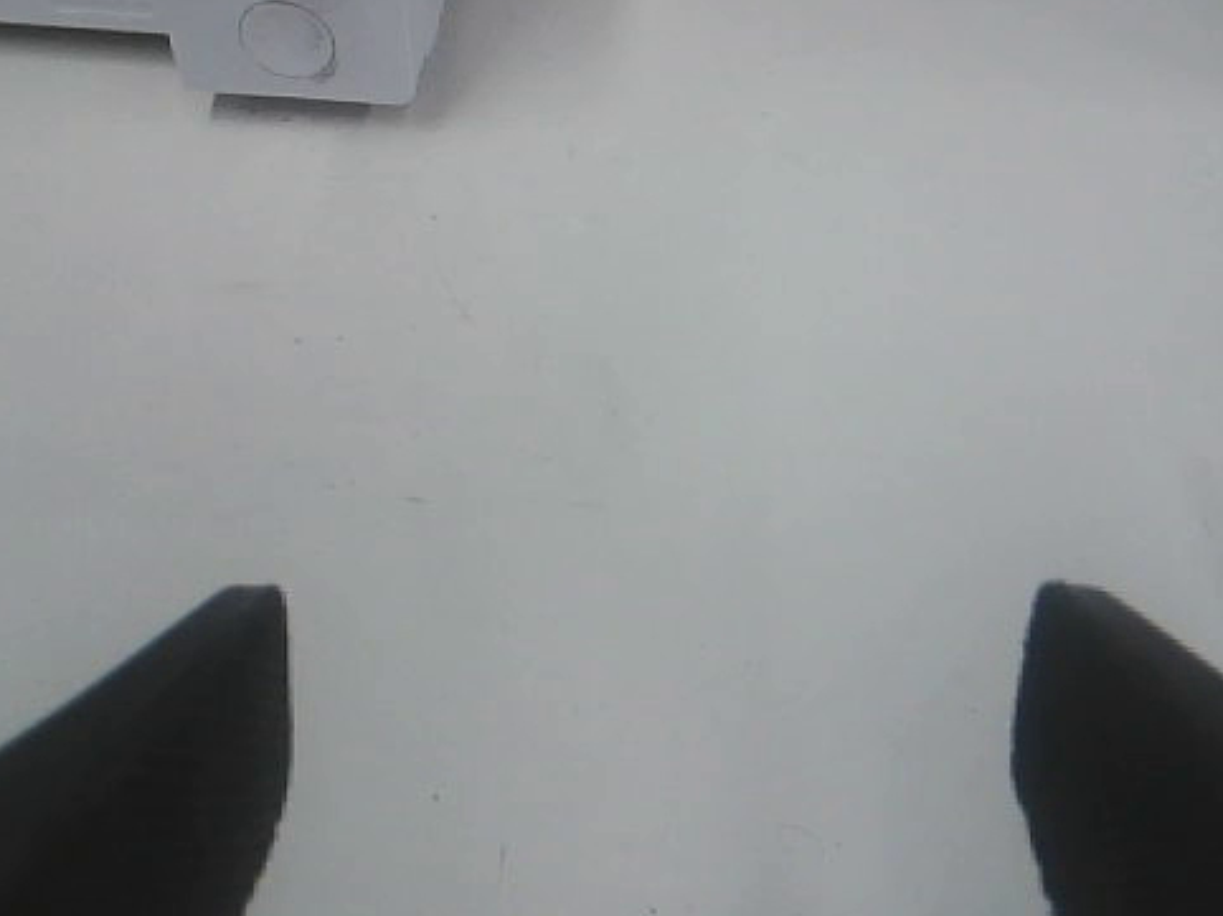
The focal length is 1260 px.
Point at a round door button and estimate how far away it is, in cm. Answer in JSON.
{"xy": [285, 39], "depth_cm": 48.9}
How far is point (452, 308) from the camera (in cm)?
47.0
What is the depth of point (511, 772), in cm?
36.2
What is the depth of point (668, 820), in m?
0.356
